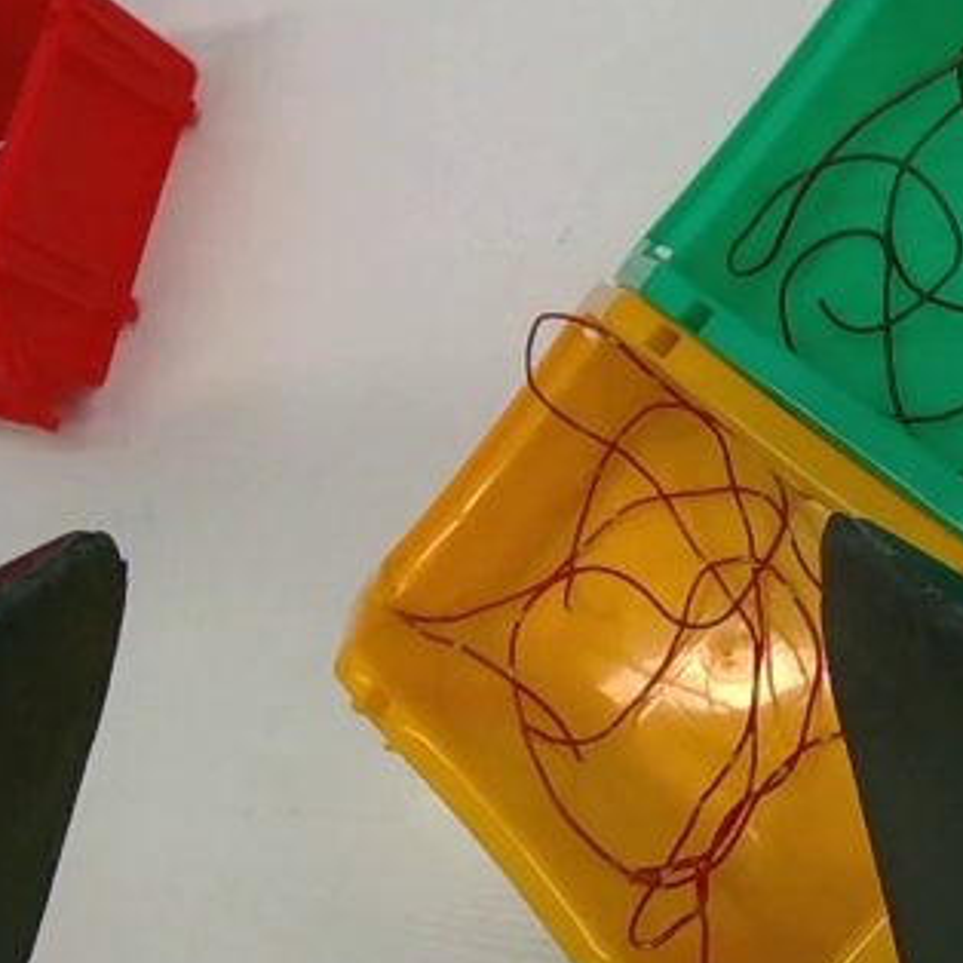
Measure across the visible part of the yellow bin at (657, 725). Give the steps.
True size ≈ 11.8 cm
Edges: (531, 906), (860, 470)
Size in pixels = √((860 − 531)² + (906 − 470)²) = 546 px
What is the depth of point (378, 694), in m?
0.294
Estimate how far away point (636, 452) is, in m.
0.355
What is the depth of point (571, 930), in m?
0.254
